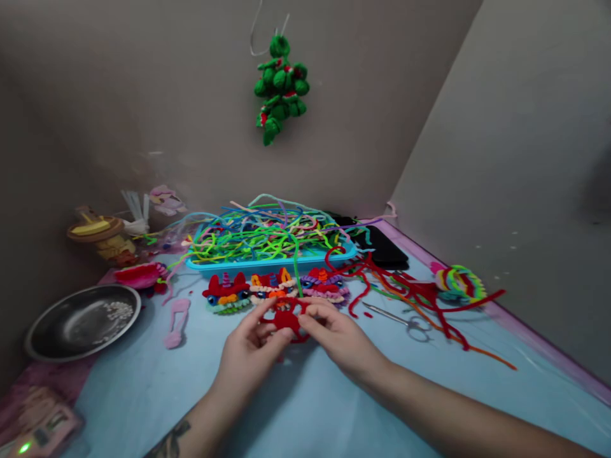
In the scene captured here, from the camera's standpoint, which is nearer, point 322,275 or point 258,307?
point 258,307

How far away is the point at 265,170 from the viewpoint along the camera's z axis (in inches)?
18.38

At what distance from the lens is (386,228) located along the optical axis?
649 mm

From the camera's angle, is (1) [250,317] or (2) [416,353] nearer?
(1) [250,317]

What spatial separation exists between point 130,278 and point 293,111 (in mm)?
494

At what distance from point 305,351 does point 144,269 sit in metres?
0.337

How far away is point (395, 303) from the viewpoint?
16.01 inches

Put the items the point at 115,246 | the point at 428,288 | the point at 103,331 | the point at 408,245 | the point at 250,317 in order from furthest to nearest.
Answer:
1. the point at 408,245
2. the point at 428,288
3. the point at 115,246
4. the point at 103,331
5. the point at 250,317

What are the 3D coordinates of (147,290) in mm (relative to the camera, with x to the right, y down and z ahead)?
(-330, 174, 366)

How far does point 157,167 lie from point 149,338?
0.429m

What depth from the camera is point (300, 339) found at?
0.284 m

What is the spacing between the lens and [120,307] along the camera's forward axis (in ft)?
1.051

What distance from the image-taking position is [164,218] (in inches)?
20.40

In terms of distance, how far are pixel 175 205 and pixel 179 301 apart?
297 mm

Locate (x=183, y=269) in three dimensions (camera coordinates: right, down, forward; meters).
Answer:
(-0.283, 0.126, 0.420)

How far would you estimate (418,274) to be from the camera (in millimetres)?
483

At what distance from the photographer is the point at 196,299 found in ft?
1.182

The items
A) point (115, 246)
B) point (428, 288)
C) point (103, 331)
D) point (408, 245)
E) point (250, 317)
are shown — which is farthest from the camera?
point (408, 245)

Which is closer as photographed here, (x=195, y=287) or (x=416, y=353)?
(x=416, y=353)

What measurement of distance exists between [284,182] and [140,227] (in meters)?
0.403

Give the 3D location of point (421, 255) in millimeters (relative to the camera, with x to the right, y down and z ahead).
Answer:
(273, 86, 550)

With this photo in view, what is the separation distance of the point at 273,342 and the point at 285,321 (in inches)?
1.49

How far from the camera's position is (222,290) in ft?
1.114
